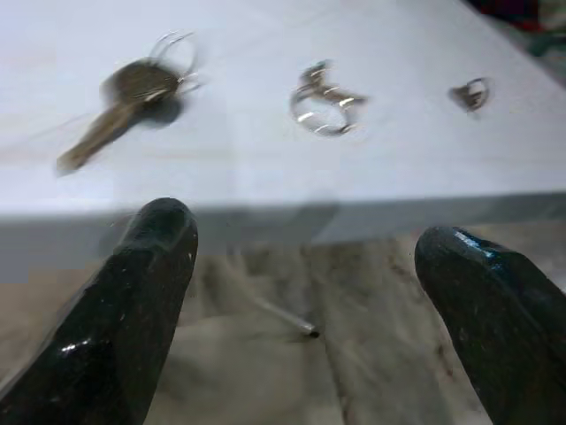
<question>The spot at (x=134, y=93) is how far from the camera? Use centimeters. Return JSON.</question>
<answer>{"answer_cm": 19.5}</answer>
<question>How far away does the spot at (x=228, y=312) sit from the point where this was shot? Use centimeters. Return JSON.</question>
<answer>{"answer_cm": 87.7}</answer>
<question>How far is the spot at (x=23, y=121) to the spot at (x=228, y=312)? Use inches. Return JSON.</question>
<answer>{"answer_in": 30.0}</answer>
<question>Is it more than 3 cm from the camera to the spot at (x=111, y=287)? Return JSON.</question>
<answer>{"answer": true}</answer>
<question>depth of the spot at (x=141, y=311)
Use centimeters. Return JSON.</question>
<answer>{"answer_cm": 6.5}</answer>
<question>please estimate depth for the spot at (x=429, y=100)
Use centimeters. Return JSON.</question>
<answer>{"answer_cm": 29.3}</answer>
